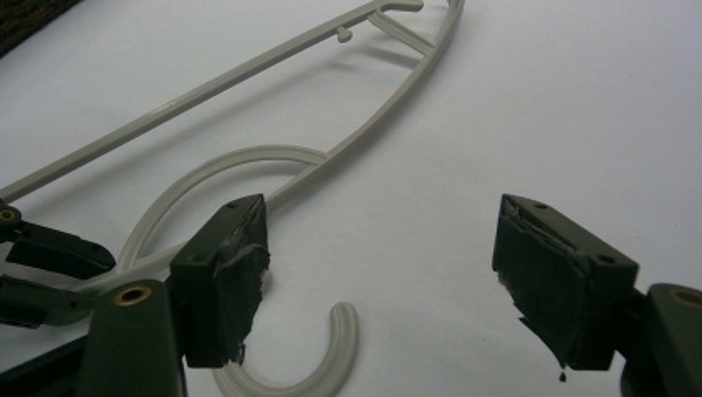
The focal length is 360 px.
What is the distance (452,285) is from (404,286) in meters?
0.021

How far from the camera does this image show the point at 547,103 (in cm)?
20.7

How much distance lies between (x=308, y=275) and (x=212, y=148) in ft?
0.361

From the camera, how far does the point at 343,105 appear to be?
0.751 ft

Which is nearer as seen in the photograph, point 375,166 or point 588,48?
point 375,166

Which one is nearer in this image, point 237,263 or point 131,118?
point 237,263

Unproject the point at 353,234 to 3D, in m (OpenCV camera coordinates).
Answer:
(0.002, 0.018, 0.179)

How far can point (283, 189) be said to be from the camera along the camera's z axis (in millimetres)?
190

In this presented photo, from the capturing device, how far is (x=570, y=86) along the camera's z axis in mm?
212

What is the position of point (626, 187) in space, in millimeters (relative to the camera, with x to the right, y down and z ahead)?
(134, -5, 173)

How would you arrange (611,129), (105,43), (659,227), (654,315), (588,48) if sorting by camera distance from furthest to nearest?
1. (105,43)
2. (588,48)
3. (611,129)
4. (659,227)
5. (654,315)

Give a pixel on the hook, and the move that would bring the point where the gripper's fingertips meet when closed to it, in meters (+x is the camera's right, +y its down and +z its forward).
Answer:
(331, 354), offset (-0.016, 0.059, 0.037)

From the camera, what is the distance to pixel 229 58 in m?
0.275

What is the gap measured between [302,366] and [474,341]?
0.235 ft

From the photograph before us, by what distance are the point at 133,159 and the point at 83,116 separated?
0.246 feet

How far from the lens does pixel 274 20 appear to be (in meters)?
0.294

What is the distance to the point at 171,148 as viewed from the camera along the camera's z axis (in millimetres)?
231

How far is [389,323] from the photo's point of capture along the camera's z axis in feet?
0.505
